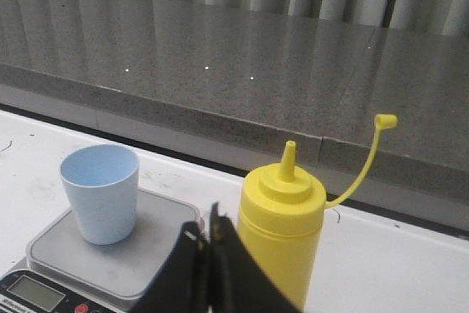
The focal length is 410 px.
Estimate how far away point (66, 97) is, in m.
0.674
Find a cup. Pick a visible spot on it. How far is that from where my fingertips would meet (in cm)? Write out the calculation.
Where the fingertips would meet: at (211, 251), depth ≈ 11.7 cm
Cup: at (101, 192), depth ≈ 37.7 cm
Ahead = object depth - fingertip depth = 37.7 - 11.7 = 26.0 cm
Right of the fingertips ≈ -9.5 cm
Down from the fingertips ≈ 1.7 cm
Straight-line distance = √(ahead² + right² + down²) = √(26.0² + (-9.5)² + 1.7²) = 27.7 cm
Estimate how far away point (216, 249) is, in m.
0.094
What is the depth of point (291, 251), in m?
0.304
